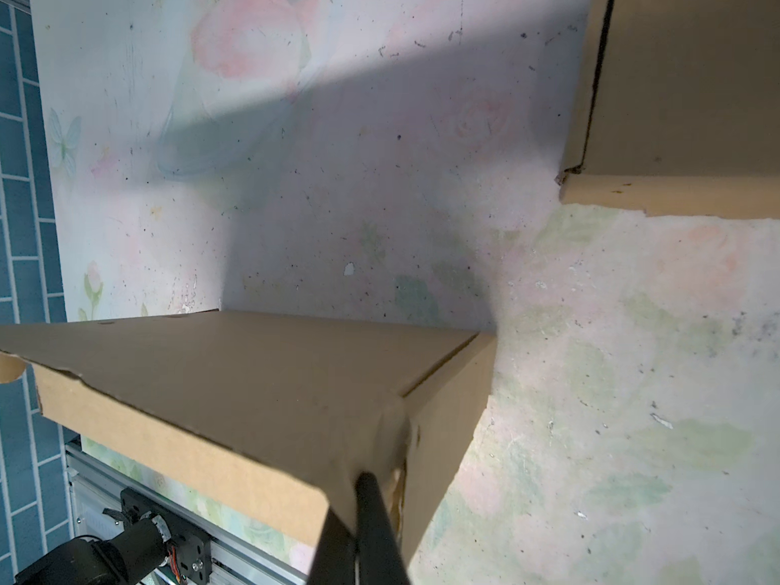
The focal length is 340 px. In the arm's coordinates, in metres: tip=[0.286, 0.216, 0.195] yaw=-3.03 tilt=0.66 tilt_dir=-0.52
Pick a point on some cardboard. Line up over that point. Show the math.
Cardboard: at (699, 134)
Going straight down, the gripper lands at: (482, 347)
Gap right in the picture ~ 0.095 m
Gap up in the picture ~ 0.110 m
Picture right, in the arm's axes = (cos(yaw), sin(yaw)) = (cos(-3.03), sin(-3.03)) = (-0.994, -0.111)
Picture up, in the arm's axes = (-sin(yaw), cos(yaw)) = (0.111, -0.994)
Move = gap right * picture right + gap up * picture up = 0.095 * (-0.994, -0.111) + 0.110 * (0.111, -0.994) = (-0.082, -0.120) m
Target = tip + move = (0.286, 0.216) + (-0.082, -0.120) = (0.204, 0.096) m
Distance to move = sqrt((-0.082)**2 + (-0.120)**2) = 0.145 m
Lined up before moving (within 0.02 m)? 0.145 >= 0.02, so no
